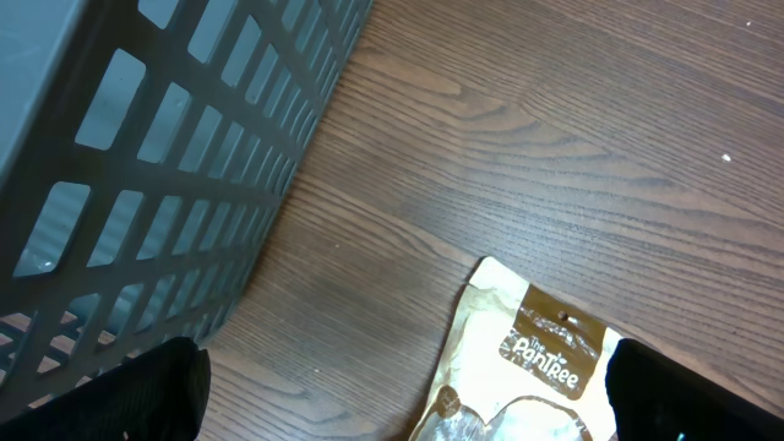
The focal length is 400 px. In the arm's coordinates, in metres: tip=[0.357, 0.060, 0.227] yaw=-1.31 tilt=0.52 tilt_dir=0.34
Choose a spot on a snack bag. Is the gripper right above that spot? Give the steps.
Snack bag: at (518, 390)
Where the gripper would land: (406, 279)
Gap right in the image: about 0.087 m
Gap up in the image: about -0.081 m
Image right, in the arm's axes = (cos(yaw), sin(yaw)) = (cos(-1.31), sin(-1.31)) = (0.258, -0.966)
Image up, in the arm's axes = (-sin(yaw), cos(yaw)) = (0.966, 0.258)
Move = gap right * image right + gap up * image up = 0.087 * (0.258, -0.966) + (-0.081) * (0.966, 0.258) = (-0.056, -0.105) m
New position = tip + move = (0.357, 0.060) + (-0.056, -0.105) = (0.301, -0.045) m
Distance to move = sqrt((-0.056)^2 + (-0.105)^2) = 0.119 m
Lined up (within 0.02 m)? 0.119 >= 0.02, so no
